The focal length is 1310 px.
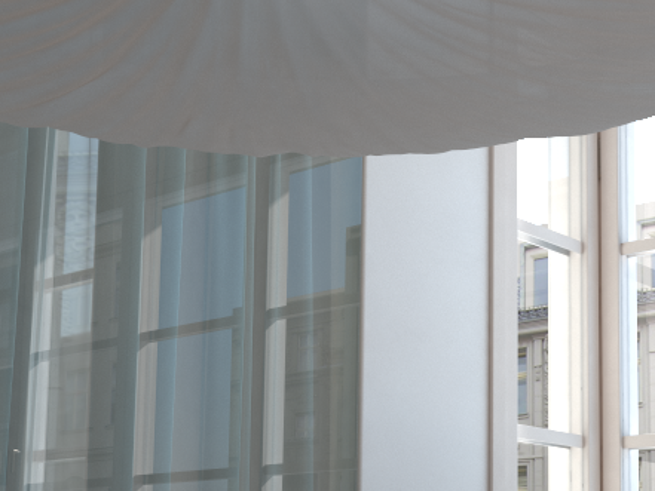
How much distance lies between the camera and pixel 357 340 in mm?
2830

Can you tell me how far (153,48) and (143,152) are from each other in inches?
50.0

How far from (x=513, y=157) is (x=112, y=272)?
4.29ft

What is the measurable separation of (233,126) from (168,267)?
1091 mm

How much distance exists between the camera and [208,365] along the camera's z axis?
8.26ft

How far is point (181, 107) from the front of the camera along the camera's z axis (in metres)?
1.36

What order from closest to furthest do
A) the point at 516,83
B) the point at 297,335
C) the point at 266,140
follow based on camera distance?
the point at 516,83 < the point at 266,140 < the point at 297,335

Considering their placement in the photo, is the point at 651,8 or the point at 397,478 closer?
the point at 651,8

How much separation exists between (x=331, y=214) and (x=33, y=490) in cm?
94

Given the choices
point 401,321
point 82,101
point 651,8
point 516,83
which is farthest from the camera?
point 401,321

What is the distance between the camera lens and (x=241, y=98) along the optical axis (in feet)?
4.38

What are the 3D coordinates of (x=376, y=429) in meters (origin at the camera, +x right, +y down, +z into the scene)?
(0.10, 0.40, 2.83)

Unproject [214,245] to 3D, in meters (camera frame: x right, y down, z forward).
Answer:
(-0.21, 0.00, 2.58)

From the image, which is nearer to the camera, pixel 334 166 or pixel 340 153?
pixel 340 153

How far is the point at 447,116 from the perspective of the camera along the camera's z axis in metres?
1.37

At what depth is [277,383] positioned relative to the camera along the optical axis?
2638 mm

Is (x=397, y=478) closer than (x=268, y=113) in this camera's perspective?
No

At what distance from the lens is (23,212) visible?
2.29 meters

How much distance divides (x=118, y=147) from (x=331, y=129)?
3.66ft

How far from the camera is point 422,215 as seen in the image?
10.0ft

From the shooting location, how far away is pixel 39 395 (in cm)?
224

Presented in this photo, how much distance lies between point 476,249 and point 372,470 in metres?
0.67

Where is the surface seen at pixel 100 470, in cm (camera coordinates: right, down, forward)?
(-39, 39, 230)
